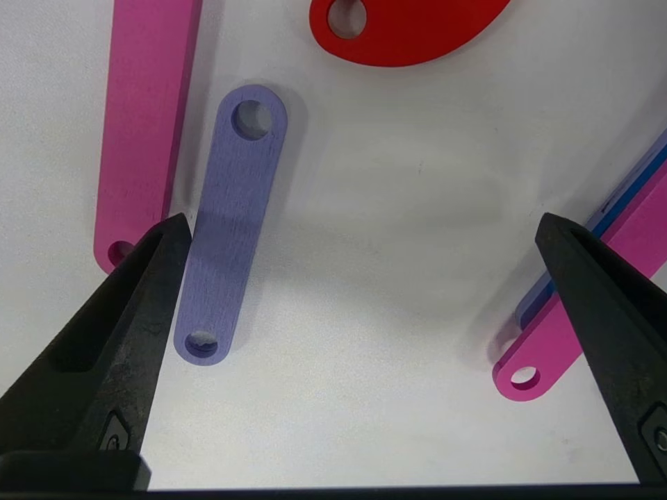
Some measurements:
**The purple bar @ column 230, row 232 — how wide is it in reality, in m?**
About 0.018 m.

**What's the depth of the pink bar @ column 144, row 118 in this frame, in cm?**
About 11.3 cm.

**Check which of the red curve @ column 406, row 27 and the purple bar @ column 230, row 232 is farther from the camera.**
The purple bar.

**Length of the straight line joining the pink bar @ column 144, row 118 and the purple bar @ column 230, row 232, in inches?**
About 1.5 in.

